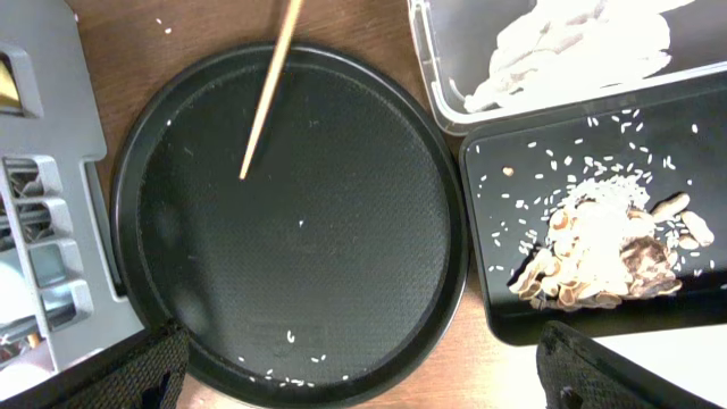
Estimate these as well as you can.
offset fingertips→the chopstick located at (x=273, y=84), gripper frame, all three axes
left 8.6 cm, up 2.8 cm, forward 29.8 cm
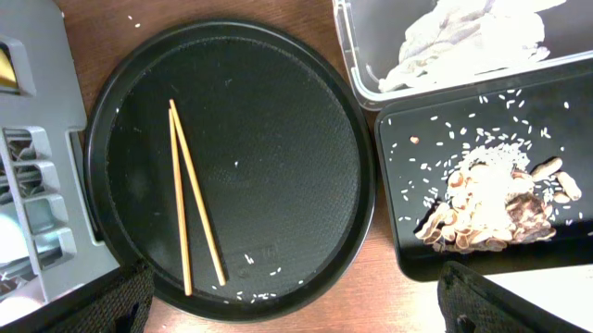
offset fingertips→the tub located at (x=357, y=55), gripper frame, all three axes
right 6.7 cm, up 4.4 cm, forward 27.7 cm
